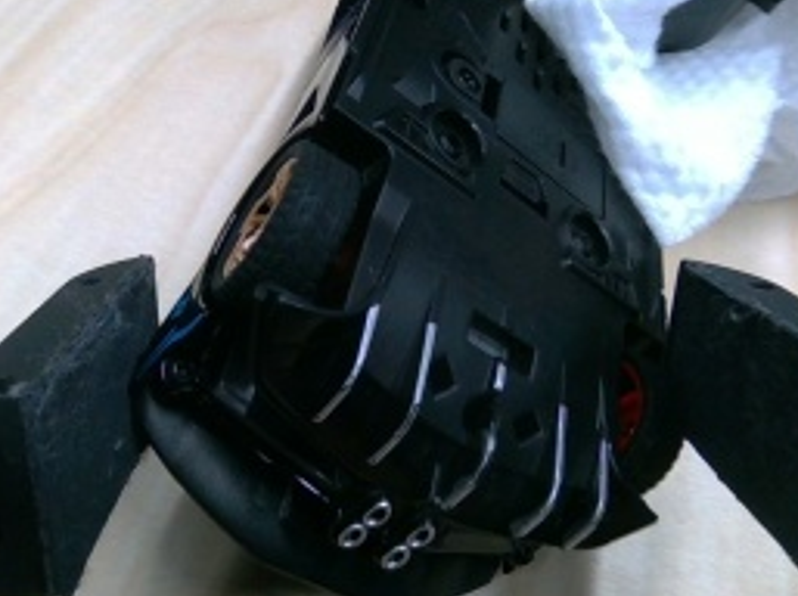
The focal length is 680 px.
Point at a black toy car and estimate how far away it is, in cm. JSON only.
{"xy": [411, 426], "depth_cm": 6.8}
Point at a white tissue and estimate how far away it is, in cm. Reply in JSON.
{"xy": [734, 119], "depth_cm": 12.0}
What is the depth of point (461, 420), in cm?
7.0
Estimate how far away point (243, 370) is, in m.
0.074
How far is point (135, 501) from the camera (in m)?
0.110
